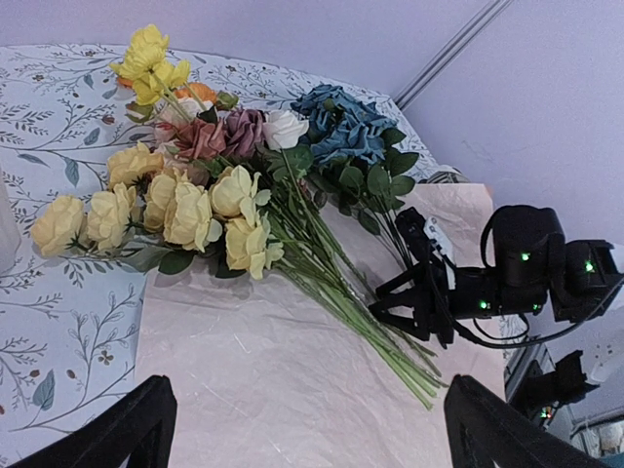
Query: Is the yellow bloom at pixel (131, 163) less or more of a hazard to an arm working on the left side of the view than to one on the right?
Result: More.
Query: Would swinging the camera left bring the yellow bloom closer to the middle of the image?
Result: Yes.
